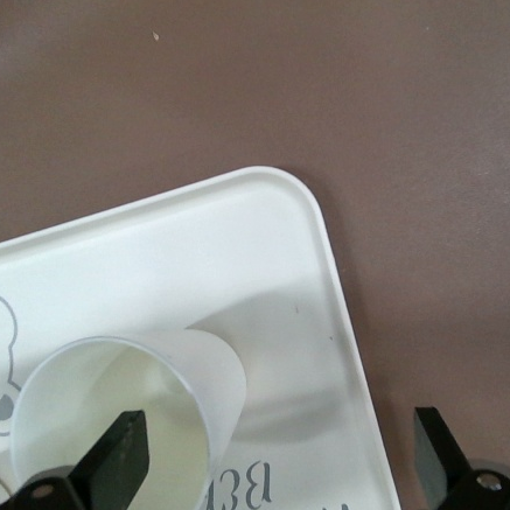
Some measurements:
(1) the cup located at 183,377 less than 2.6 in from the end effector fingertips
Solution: Yes
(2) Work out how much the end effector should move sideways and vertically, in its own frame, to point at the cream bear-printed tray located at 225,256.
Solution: Left 1.3 in, up 1.9 in
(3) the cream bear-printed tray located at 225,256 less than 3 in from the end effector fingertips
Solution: No
